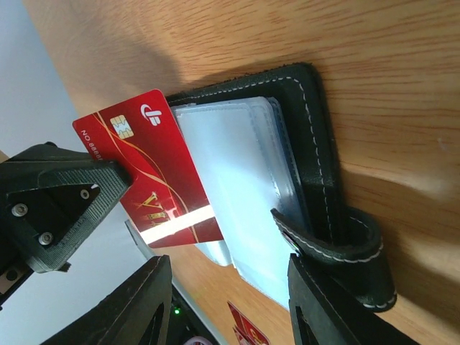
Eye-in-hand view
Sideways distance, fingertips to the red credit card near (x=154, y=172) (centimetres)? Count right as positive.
-4
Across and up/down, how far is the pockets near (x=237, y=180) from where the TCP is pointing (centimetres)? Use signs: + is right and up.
(0, 2)
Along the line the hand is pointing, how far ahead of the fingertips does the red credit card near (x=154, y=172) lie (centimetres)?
6
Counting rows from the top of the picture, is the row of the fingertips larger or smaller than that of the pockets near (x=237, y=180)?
larger
